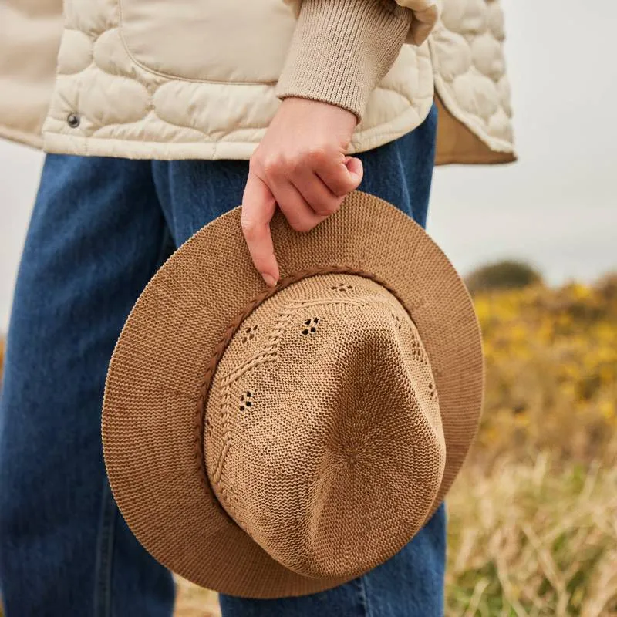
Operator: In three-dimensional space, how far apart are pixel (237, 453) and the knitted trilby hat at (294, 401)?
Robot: Approximately 60 mm.
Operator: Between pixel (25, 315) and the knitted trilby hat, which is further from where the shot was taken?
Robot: It would be pixel (25, 315).
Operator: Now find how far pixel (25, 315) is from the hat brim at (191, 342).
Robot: Estimated: 262 mm.
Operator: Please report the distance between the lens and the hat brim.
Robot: Estimated at 968 mm.
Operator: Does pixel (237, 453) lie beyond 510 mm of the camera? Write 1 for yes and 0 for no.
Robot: 1
